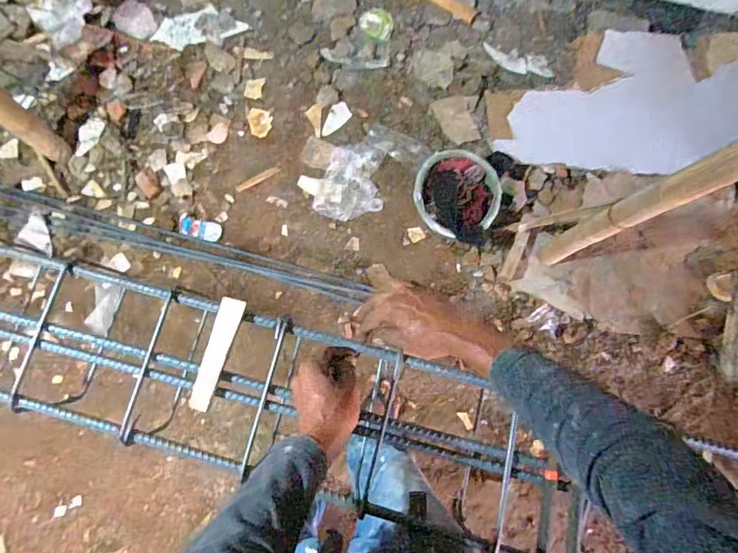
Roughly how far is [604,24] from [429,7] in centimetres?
61.9

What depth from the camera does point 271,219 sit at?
1.45m

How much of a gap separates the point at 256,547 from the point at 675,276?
149.2cm

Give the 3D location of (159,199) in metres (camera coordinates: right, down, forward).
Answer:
(-0.654, -0.239, 1.419)

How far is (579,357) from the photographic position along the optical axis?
134.6 cm

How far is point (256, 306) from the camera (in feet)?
4.56

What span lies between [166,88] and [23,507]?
132.2 cm

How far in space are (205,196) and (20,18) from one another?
88.7 centimetres

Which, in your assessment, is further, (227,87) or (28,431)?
(227,87)

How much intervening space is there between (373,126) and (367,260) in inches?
18.10

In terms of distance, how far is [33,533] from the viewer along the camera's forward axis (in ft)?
4.04

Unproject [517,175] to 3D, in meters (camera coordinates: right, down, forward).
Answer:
(0.471, -0.320, 1.439)

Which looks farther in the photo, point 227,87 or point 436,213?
point 227,87

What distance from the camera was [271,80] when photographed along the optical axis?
60.54 inches

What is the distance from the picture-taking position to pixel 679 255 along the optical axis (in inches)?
56.16

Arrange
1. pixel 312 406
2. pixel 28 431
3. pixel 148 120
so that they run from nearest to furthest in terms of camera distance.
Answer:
pixel 312 406 → pixel 28 431 → pixel 148 120

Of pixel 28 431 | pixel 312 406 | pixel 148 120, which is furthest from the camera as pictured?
pixel 148 120

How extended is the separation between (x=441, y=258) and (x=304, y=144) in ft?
1.92

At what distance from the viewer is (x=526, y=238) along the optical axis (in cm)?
137.7

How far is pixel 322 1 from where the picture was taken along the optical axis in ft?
5.19

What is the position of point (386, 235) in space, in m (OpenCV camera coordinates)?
(0.055, -0.131, 1.444)

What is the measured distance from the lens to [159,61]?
154.5 centimetres

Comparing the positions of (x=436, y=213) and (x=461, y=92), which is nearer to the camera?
(x=436, y=213)
